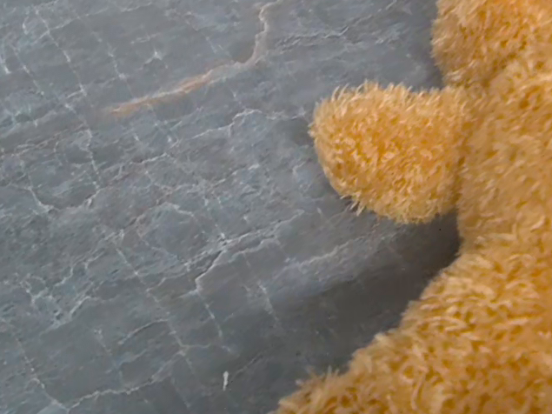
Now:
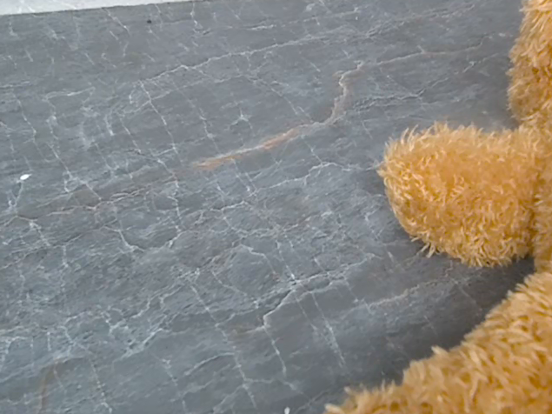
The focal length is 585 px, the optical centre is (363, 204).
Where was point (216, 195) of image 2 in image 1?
[134, 146]
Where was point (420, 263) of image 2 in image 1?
[348, 220]
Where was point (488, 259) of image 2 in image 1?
[413, 217]
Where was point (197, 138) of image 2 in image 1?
[107, 79]
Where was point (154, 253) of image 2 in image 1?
[72, 213]
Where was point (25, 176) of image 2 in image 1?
out of view
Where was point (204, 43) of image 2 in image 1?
out of view
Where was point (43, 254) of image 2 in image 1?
out of view
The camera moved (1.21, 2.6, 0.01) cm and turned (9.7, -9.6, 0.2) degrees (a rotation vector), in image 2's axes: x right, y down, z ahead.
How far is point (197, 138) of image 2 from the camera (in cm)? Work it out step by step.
Same point in image 1: (107, 79)
Lens distortion: small, but non-square pixels can throw off triangulation
Estimated depth ~ 30.0 cm
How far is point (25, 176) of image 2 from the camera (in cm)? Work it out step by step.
Same point in image 1: out of view, so can't triangulate
Estimated depth ~ 27.9 cm
